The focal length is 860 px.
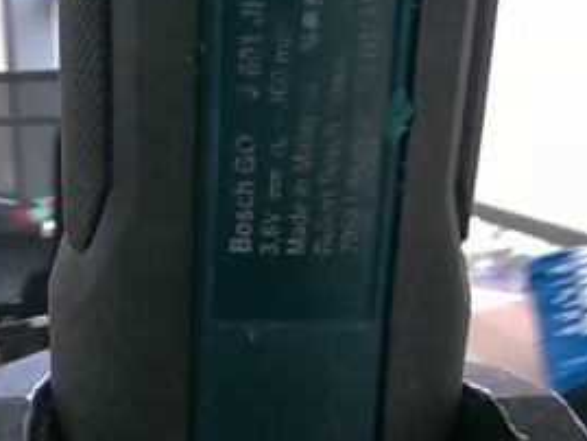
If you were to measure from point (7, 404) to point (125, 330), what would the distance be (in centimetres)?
1.6

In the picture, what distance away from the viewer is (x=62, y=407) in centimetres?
7.2

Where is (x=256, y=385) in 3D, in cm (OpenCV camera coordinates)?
(-0.3, 1.3, 6.6)

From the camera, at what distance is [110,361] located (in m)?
0.067

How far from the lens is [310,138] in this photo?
63 mm

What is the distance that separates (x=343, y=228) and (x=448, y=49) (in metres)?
0.015

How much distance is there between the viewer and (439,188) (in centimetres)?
6.7

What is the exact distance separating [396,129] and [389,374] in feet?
0.063

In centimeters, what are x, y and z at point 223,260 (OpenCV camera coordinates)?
(-0.5, 0.3, 6.3)

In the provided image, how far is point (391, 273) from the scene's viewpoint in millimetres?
66

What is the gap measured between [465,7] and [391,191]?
0.014 metres

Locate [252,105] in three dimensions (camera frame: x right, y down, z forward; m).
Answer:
(-0.003, -0.008, 0.062)

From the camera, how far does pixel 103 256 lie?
6.6cm

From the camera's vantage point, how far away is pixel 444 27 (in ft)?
0.212

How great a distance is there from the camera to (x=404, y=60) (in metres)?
0.064

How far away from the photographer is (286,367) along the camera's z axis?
6.6 cm
